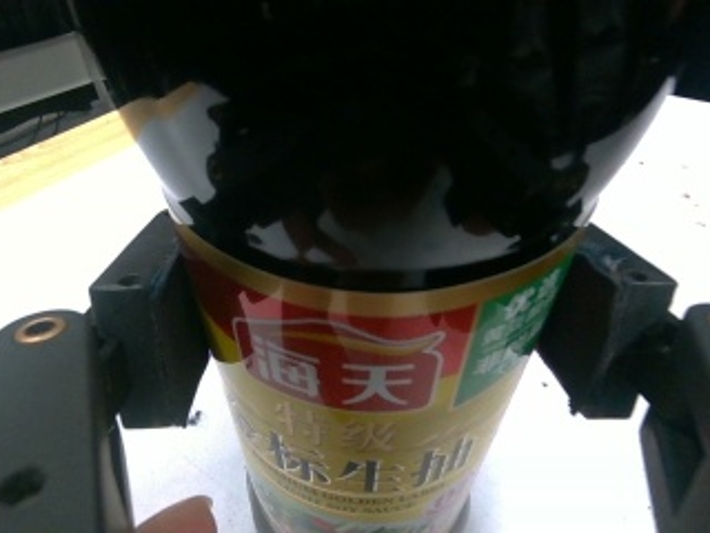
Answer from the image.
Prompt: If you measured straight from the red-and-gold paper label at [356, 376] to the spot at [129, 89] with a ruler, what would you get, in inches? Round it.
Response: Somewhere around 2 in.

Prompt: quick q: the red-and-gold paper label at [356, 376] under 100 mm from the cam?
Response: Yep.

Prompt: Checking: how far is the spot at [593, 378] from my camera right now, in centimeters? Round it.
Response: It's 9 cm away.

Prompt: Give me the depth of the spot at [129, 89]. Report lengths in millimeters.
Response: I'd estimate 56 mm.

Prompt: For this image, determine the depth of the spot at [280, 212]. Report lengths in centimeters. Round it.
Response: About 6 cm.

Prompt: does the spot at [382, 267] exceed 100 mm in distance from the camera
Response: Nope.

